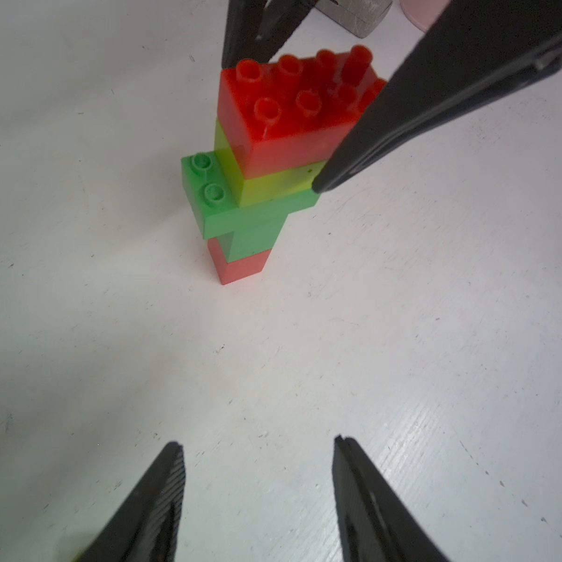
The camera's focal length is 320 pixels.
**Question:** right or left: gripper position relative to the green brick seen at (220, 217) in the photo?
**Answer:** right

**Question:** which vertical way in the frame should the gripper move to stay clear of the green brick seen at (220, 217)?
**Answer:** down

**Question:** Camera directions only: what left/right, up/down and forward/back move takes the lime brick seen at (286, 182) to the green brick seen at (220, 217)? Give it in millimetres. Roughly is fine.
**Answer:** left by 29 millimeters, down by 13 millimeters, forward by 5 millimeters

